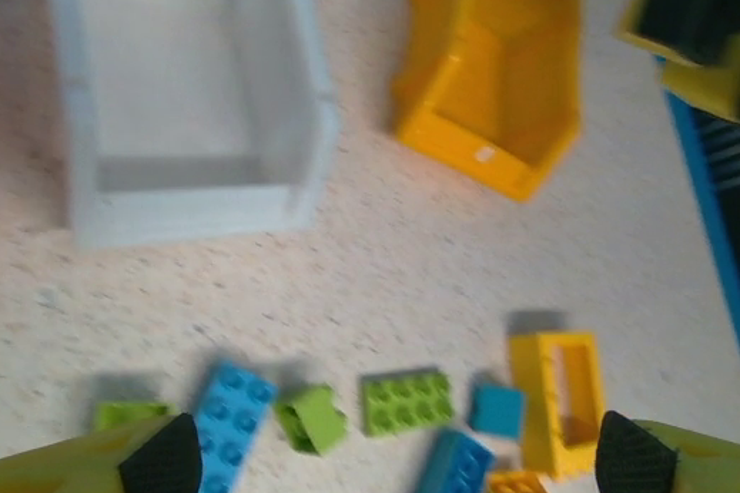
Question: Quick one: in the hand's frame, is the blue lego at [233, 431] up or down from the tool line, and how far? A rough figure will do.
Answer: down 5 in

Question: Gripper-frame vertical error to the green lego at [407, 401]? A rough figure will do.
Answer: down 7 in

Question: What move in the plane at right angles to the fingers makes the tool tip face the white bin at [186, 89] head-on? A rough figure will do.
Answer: left 5 in / up 0 in

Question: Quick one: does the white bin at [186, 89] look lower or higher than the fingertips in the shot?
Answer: higher

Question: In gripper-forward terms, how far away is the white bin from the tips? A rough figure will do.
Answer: 10 in

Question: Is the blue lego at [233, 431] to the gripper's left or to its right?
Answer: left

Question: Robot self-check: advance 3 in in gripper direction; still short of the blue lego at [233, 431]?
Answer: yes

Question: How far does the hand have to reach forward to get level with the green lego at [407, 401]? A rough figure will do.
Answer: 8 in

